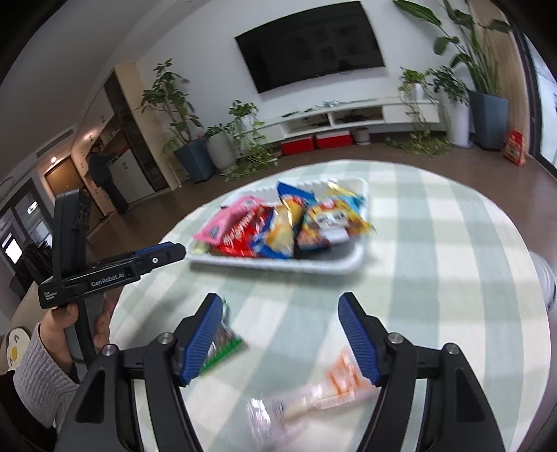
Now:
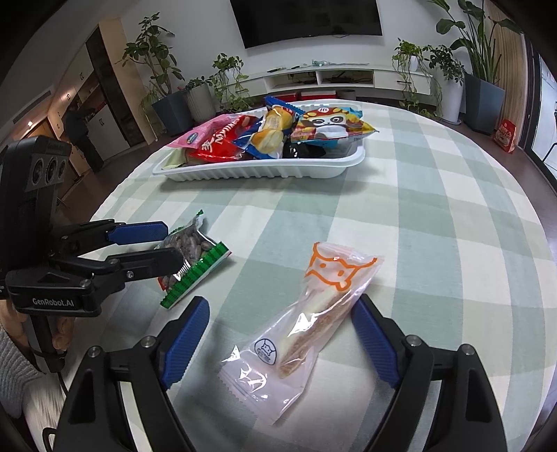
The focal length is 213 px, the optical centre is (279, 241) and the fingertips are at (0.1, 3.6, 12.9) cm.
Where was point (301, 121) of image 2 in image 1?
[306, 223]
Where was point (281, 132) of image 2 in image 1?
[291, 230]
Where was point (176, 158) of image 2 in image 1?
[201, 245]
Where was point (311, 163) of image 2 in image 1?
[317, 265]
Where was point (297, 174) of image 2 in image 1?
[306, 271]
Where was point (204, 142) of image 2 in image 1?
[225, 236]
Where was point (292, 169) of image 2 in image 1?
[302, 268]
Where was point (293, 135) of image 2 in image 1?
[300, 241]
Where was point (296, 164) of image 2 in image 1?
[305, 266]
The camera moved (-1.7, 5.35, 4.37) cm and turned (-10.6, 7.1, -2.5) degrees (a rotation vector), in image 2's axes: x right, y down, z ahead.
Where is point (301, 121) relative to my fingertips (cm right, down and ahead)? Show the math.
In image 1: (306, 223)
Lens distortion: too large to triangulate
Estimated depth ≈ 18.0 cm
Right of the camera ≈ 2.1 cm
Down from the camera ≈ -11.5 cm
Offset = (right, down, depth) − fingertips = (2.1, -11.5, 18.0) − (0.1, 3.6, 12.9) = (2.0, -15.1, 5.1) cm
Would the fingertips close on that exact spot? no
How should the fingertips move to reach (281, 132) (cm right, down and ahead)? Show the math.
In image 1: (291, 230)
Lens distortion: too large to triangulate
Estimated depth ≈ 20.2 cm
Right of the camera ≈ 0.2 cm
Down from the camera ≈ -11.4 cm
Offset = (right, down, depth) − fingertips = (0.2, -11.4, 20.2) − (0.1, 3.6, 12.9) = (0.1, -15.0, 7.3) cm
Would the fingertips close on that exact spot? no
